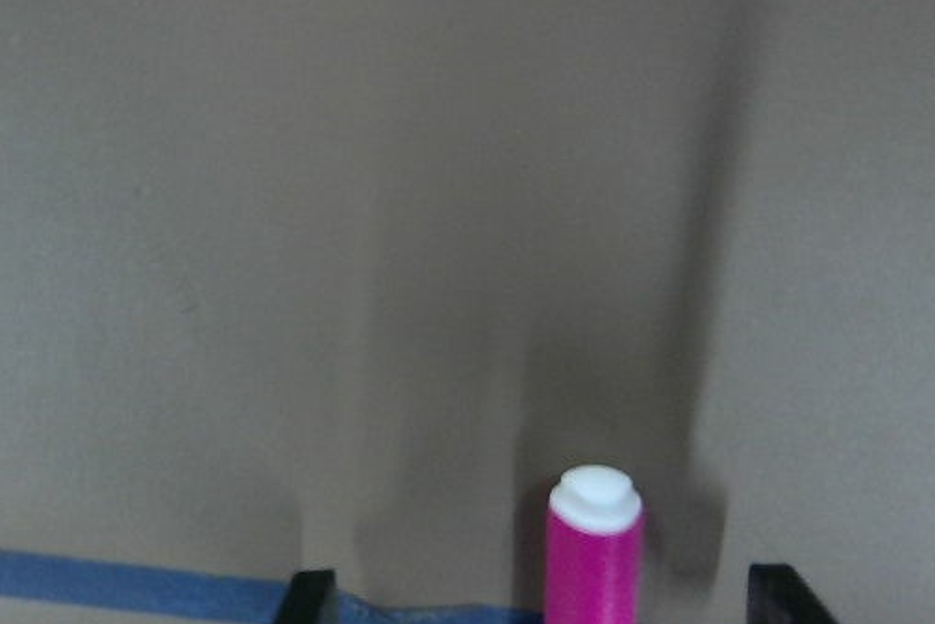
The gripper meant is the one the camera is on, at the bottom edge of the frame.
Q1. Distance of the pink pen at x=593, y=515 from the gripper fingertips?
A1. It measures 3 centimeters.

